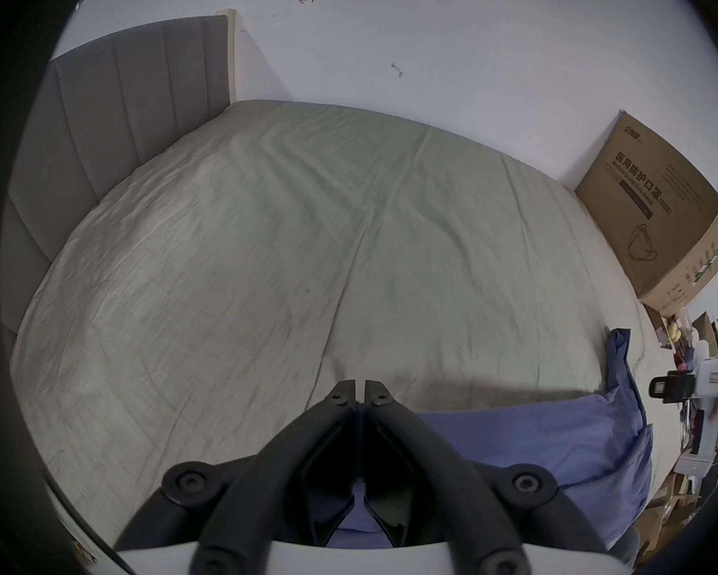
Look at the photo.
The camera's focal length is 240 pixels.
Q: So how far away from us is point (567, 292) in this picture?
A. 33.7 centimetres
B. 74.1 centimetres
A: A. 33.7 centimetres
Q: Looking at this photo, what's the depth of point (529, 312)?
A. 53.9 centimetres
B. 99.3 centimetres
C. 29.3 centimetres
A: C. 29.3 centimetres
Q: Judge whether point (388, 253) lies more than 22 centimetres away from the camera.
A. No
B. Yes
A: B. Yes
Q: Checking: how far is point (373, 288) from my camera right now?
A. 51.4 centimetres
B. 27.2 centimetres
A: B. 27.2 centimetres
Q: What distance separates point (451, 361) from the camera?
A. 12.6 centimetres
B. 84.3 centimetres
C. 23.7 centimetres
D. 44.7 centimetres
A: C. 23.7 centimetres
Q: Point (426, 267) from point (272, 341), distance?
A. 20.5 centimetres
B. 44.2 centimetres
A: A. 20.5 centimetres
